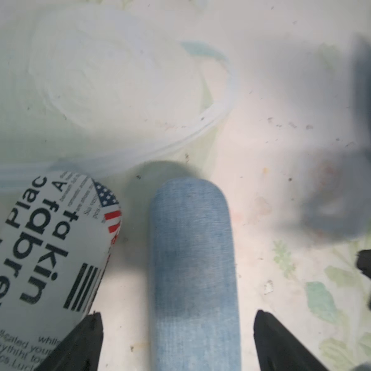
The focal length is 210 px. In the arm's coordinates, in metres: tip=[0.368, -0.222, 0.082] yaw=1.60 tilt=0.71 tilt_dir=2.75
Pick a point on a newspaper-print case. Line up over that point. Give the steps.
Newspaper-print case: at (32, 257)
Spot straight below the gripper: (160, 296)
Offset right in the image ≈ -0.068 m
Offset up in the image ≈ 0.024 m
Image right, in the arm's axes = (cos(yaw), sin(yaw)) = (cos(1.60), sin(1.60)) = (-0.029, 1.000)
Image up, in the arm's axes = (-sin(yaw), cos(yaw)) = (-1.000, -0.029)
Move = offset right × image right + offset up × image up = -0.068 × (-0.029, 1.000) + 0.024 × (-1.000, -0.029) = (-0.022, -0.069) m
New position = tip + move = (0.368, -0.222) + (-0.022, -0.069) = (0.346, -0.291) m
Length of the move = √((-0.022)² + (-0.069)²) = 0.072 m
Already lined up (within 0.02 m)? 0.072 ≥ 0.02, so no
